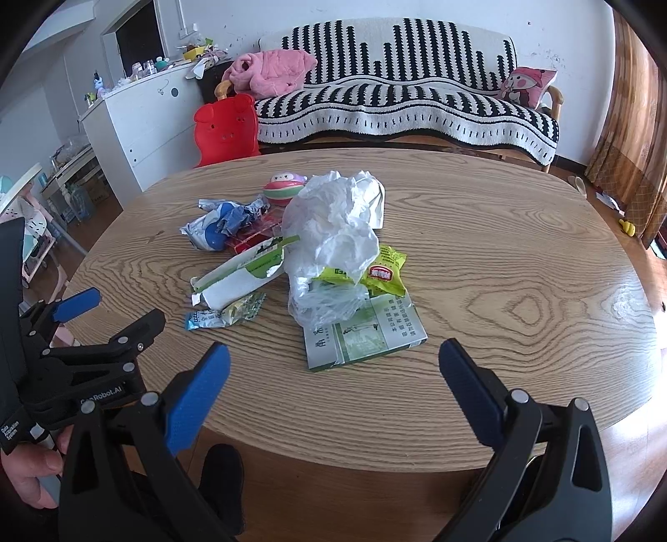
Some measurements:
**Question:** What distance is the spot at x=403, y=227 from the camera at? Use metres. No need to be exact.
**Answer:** Close to 0.32 m.

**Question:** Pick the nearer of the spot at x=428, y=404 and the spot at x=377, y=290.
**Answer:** The spot at x=428, y=404, by the look of it.

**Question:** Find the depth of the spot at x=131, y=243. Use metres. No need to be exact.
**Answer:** Estimated at 0.40 m.

